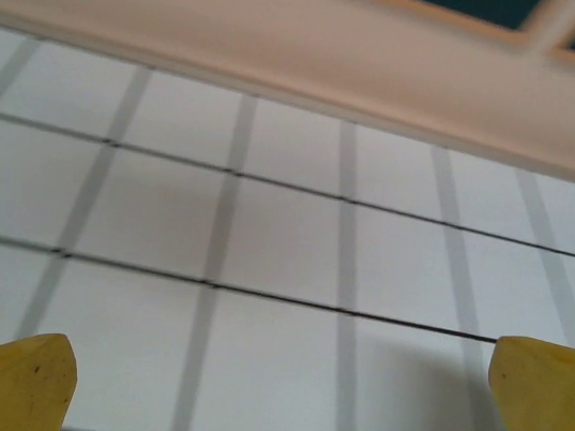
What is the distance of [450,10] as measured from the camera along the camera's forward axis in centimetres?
36.1

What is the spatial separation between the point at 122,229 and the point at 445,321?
0.249 meters

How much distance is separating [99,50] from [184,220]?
0.199 meters

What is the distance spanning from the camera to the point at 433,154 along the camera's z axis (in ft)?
1.401

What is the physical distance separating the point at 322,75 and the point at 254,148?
0.115 meters

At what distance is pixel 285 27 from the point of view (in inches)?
15.13

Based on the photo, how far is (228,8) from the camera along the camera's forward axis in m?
0.373

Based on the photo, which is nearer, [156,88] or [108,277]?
[108,277]

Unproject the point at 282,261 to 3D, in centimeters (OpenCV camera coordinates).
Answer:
(-0.4, 3.4, 31.6)

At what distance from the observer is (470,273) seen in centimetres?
35.8

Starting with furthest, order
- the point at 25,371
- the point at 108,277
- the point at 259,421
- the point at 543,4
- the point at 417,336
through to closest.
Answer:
the point at 543,4, the point at 417,336, the point at 108,277, the point at 259,421, the point at 25,371

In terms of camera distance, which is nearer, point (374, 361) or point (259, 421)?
point (259, 421)

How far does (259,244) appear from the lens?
31.9 centimetres

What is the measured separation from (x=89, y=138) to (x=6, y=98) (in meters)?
0.076

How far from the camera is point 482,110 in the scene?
44.2 cm

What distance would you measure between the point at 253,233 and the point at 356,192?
0.105 metres

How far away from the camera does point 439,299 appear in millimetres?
336

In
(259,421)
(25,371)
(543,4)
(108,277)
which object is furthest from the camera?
(543,4)

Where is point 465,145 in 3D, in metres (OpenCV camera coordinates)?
(0.188, -0.074, 0.449)

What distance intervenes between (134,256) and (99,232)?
3.1 centimetres

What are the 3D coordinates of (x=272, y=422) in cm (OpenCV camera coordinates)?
(-0.9, 12.4, 25.5)

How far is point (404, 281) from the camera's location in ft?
1.103

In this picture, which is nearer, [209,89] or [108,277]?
[108,277]
